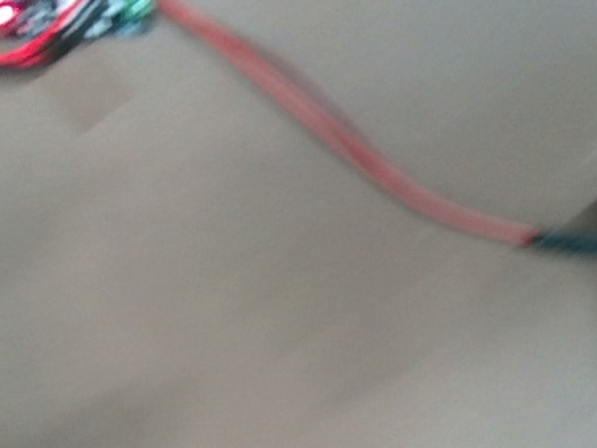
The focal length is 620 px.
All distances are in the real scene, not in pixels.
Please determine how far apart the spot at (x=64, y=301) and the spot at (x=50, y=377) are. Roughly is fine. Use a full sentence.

Measured in 3D, the distance from the spot at (x=64, y=301) to the spot at (x=50, y=377) is 3 cm.

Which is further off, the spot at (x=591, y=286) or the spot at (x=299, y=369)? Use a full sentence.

Out of the spot at (x=591, y=286) and the spot at (x=299, y=369), the one further from the camera is the spot at (x=591, y=286).

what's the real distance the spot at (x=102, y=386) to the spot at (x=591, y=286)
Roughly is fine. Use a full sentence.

The estimated distance from the spot at (x=591, y=286) to the spot at (x=102, y=386) is 24 cm.

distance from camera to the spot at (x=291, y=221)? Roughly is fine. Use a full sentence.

Seen from the camera, the spot at (x=291, y=221) lies at a depth of 24 cm.

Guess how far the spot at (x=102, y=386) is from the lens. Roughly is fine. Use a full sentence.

The camera sees the spot at (x=102, y=386) at a depth of 23 cm.

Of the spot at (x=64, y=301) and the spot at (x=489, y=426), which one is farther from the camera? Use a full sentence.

Comparing the spot at (x=489, y=426) with the spot at (x=64, y=301), the object at greater depth is the spot at (x=489, y=426).

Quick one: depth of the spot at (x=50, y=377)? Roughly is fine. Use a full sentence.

The spot at (x=50, y=377) lies at roughly 22 cm from the camera.

